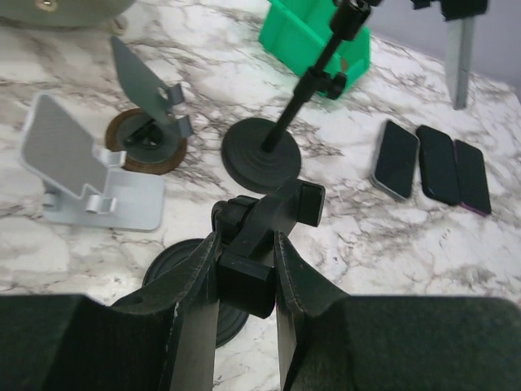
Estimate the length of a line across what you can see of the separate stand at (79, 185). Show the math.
Physical size ≈ 8.8 cm
Endpoints: (53, 221), (105, 150)
Size in pixels = √((105 − 53)² + (221 − 150)²) = 88 px
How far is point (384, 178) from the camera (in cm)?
48.5
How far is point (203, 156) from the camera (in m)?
0.40
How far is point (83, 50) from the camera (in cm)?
40.7
